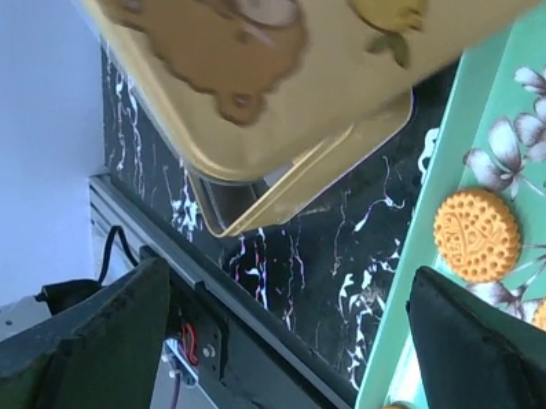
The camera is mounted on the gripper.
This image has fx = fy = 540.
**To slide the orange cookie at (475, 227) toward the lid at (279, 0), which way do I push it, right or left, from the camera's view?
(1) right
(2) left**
2

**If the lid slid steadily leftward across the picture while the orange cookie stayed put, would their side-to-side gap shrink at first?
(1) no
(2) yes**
1

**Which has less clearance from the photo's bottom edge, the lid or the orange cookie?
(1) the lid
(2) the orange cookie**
2

